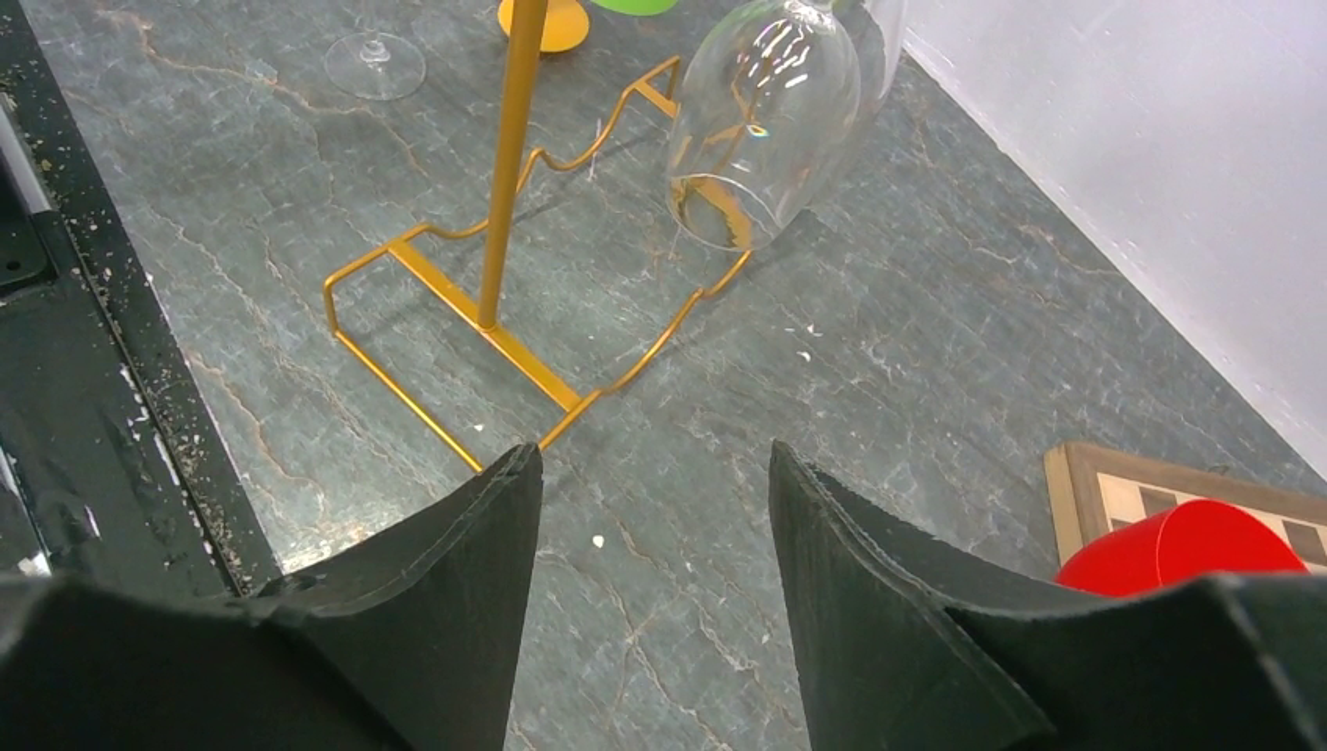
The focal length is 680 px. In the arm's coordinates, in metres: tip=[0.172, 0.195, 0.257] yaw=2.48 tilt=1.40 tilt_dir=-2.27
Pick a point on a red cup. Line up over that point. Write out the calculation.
Red cup: at (1201, 538)
Where the gripper would land: (549, 632)
Gap right in the image: about 0.282 m
Gap up in the image: about 0.029 m
Image right, in the arm's axes = (cos(yaw), sin(yaw)) = (cos(2.48), sin(2.48)) = (-0.789, 0.614)
Image up, in the arm's axes = (-sin(yaw), cos(yaw)) = (-0.614, -0.789)
Move = gap right * image right + gap up * image up = 0.282 * (-0.789, 0.614) + 0.029 * (-0.614, -0.789) = (-0.240, 0.150) m
New position = tip + move = (0.172, 0.195) + (-0.240, 0.150) = (-0.068, 0.345) m
Distance to move = sqrt((-0.240)^2 + 0.150^2) = 0.283 m
Lined up before moving (within 0.02 m)? 0.283 >= 0.02, so no
